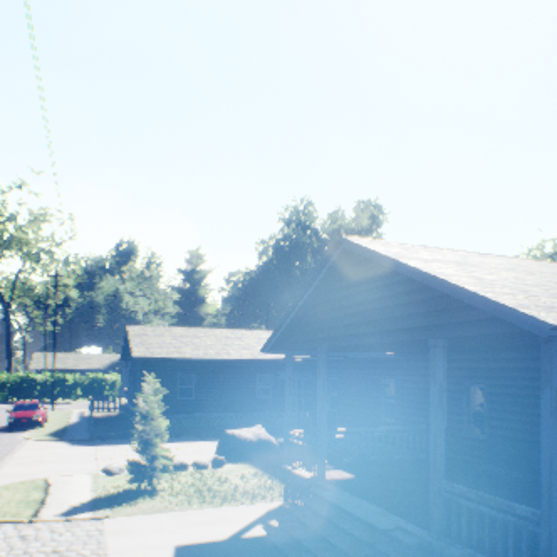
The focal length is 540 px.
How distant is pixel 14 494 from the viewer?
636 inches

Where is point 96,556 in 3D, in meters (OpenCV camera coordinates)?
(-3.76, 5.84, 10.88)

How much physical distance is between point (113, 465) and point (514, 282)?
16101mm

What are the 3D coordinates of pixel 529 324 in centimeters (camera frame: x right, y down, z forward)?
(308, 59, 627)

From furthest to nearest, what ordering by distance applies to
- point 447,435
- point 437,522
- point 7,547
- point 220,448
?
point 220,448
point 447,435
point 7,547
point 437,522

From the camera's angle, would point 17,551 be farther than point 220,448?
No

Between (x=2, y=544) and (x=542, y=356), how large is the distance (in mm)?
11706

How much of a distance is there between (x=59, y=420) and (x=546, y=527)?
124 feet

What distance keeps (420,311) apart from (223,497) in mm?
9385

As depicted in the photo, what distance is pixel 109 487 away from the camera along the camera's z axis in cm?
1737

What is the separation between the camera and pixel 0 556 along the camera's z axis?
1085 cm

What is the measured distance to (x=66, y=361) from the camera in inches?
3012

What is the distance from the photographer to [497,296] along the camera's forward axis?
7.14m

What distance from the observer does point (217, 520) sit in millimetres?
13324

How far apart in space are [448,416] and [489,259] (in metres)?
6.44

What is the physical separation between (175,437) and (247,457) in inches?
350

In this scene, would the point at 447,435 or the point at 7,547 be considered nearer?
the point at 7,547

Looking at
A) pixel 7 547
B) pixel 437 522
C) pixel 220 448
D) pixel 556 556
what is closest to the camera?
pixel 556 556

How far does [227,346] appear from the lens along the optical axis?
116 feet

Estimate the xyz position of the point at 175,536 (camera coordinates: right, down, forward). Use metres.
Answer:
(-2.39, 6.10, 12.15)

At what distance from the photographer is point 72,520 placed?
13380mm

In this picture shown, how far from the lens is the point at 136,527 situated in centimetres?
1287

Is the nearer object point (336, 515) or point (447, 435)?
point (336, 515)
